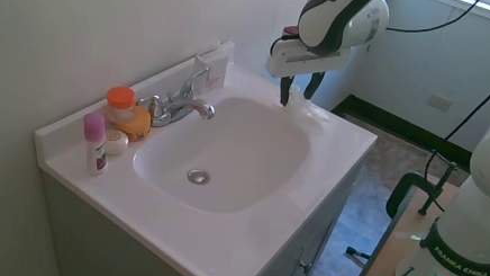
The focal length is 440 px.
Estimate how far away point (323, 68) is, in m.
1.02
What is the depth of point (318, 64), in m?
1.00
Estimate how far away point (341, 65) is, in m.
1.03
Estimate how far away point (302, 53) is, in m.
0.96
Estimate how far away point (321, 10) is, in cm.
76.5
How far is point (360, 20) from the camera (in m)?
0.79
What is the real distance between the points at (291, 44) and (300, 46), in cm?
2.0
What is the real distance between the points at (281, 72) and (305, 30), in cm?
18.4
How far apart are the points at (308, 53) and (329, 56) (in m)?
0.06
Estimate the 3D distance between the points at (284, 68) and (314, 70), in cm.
8.2
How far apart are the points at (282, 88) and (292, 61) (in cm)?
9.1
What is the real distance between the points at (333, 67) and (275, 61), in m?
0.16
